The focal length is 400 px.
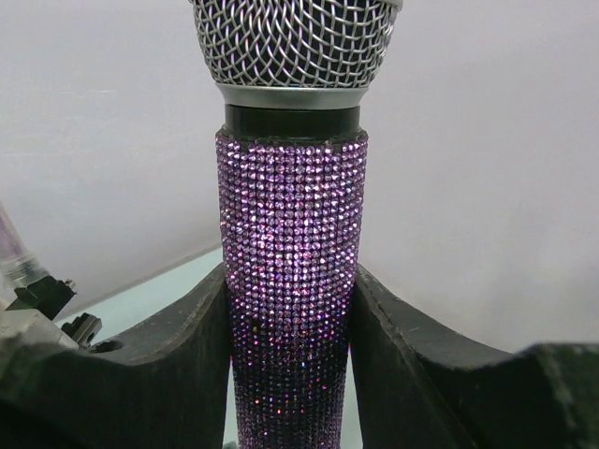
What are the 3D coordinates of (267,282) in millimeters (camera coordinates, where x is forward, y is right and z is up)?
(101, -8, -15)

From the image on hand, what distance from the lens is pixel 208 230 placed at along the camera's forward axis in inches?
34.48

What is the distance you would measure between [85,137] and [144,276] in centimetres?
31.2

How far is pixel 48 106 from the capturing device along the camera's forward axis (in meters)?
0.544

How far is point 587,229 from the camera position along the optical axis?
512 millimetres

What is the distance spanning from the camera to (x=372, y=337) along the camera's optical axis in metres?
0.098

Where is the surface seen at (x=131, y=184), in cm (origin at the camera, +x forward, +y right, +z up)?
(69.1, -29.2, 6.9)

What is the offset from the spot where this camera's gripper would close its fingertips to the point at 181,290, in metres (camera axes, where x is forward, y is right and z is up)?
(0.570, -0.210, -0.101)

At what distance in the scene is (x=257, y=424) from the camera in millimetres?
121

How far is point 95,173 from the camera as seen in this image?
63.7 centimetres

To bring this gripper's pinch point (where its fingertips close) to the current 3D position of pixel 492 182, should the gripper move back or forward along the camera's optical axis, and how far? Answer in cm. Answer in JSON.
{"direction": "forward", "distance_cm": 42.5}

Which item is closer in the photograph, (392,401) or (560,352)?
(560,352)

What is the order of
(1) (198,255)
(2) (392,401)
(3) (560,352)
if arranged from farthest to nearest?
(1) (198,255) → (2) (392,401) → (3) (560,352)

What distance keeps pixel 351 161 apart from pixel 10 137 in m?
0.600

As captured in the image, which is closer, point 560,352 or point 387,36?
point 560,352

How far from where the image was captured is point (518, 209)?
0.562 meters

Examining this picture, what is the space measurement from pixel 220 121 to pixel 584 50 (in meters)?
0.562

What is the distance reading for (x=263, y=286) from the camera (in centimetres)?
10.2

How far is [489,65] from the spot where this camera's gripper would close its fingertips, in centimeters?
50.2

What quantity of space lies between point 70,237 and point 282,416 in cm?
65.6

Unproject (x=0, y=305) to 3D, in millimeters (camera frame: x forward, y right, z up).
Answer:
(150, -114, -31)

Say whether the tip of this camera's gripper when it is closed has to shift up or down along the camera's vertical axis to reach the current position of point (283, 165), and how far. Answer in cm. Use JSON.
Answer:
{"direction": "up", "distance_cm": 3.1}

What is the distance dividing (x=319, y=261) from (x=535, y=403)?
6.5cm

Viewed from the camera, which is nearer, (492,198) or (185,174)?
(492,198)

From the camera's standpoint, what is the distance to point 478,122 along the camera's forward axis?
55.9 centimetres

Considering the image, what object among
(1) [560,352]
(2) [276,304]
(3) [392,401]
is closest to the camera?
(1) [560,352]

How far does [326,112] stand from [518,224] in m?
0.567
